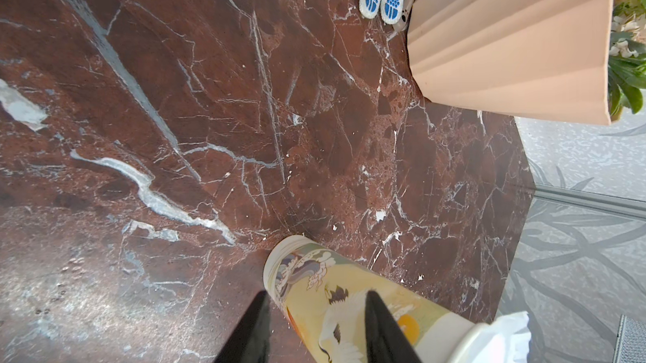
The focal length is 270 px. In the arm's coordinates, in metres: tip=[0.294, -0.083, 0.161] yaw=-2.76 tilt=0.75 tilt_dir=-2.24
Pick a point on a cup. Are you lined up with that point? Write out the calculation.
Cup: pixel (317, 285)
Going straight down, the gripper lands at: (194, 200)
Gap right in the picture ≈ 0.061 m
Gap up in the picture ≈ -0.054 m
Picture right, in the arm's axes = (cos(yaw), sin(yaw)) = (cos(-2.76), sin(-2.76)) = (-0.928, -0.372)
Picture up, in the arm's axes = (-sin(yaw), cos(yaw)) = (0.372, -0.928)
Move = gap right * picture right + gap up * picture up = 0.061 * (-0.928, -0.372) + (-0.054) * (0.372, -0.928) = (-0.077, 0.027) m
New position = tip + move = (0.294, -0.083) + (-0.077, 0.027) = (0.217, -0.056) m
Length of the move = sqrt((-0.077)^2 + 0.027^2) = 0.082 m
Lined up (within 0.02 m)? 0.082 >= 0.02, so no
